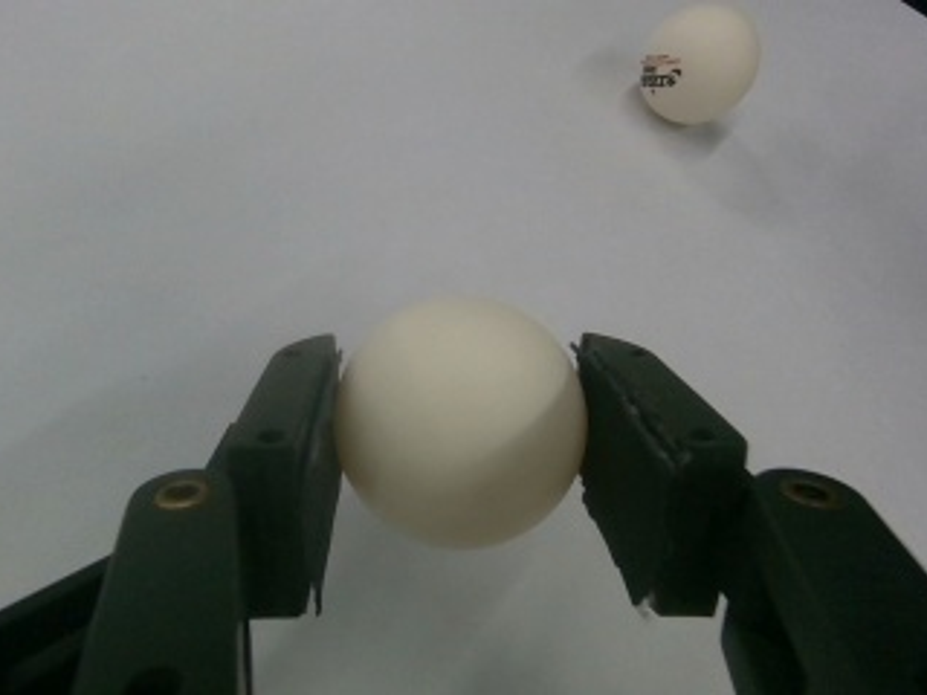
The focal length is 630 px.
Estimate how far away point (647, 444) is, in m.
0.074
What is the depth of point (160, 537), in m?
0.061
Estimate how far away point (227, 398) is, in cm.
14.9
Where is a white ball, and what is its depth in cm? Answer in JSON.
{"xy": [459, 421], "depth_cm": 8.4}
